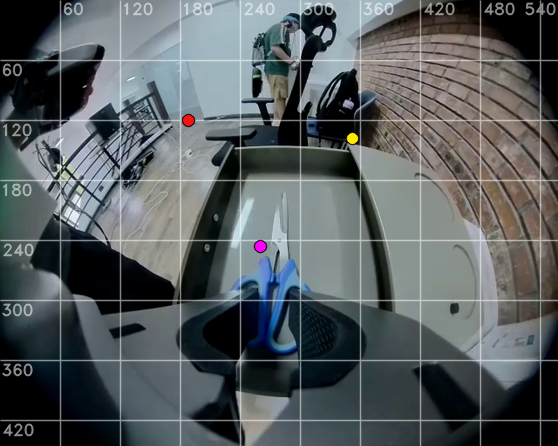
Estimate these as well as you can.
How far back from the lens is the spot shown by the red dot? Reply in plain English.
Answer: The distance between the lens and the spot shown by the red dot is 2123 mm.
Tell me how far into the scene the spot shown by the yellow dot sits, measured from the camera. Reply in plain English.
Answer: Measured from the camera, the spot shown by the yellow dot is 832 mm away.
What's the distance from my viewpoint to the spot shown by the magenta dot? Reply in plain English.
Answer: From the lens, the spot shown by the magenta dot is about 131 mm away.
